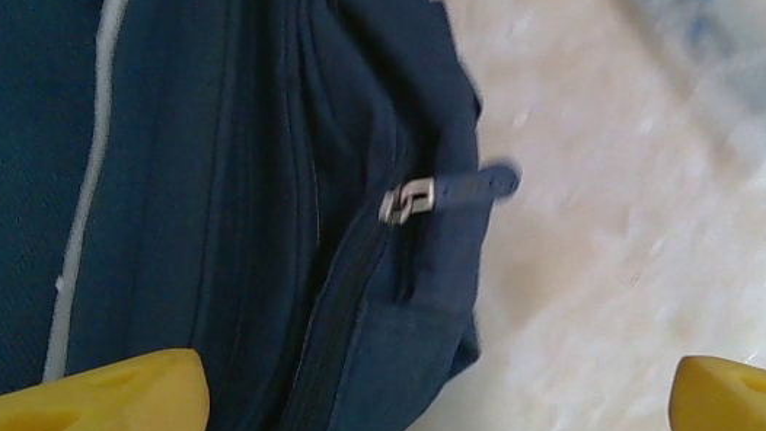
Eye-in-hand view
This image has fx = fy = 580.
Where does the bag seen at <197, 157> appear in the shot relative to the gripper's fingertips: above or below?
Above
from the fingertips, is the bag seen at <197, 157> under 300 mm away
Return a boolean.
True
